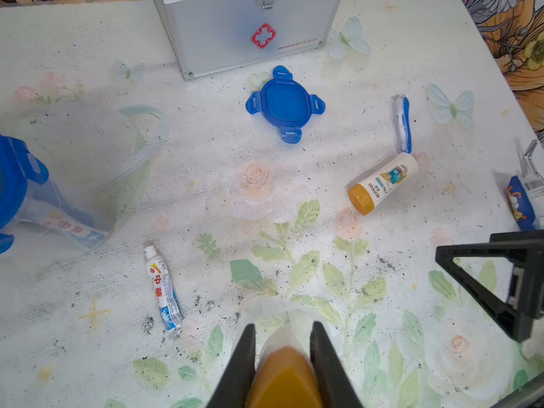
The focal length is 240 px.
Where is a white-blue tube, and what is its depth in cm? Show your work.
Pixel: (162, 289)
Endpoints: (151, 245), (175, 331)
Span in pixels = √((175 − 151)² + (331 − 245)²) = 89 px
Real span ≈ 9.7 cm
Distance from the camera = focal length × real span / span in pixels = 240 × 9.7 / 89 = 26.2 cm
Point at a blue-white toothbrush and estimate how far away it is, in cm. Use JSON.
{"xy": [403, 124], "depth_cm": 40.8}
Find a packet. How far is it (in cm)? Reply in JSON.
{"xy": [536, 196], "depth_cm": 38.7}
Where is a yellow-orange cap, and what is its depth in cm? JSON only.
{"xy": [284, 380], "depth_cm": 6.4}
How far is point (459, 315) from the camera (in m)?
0.35
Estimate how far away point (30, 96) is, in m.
0.32
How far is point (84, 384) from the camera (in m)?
0.25
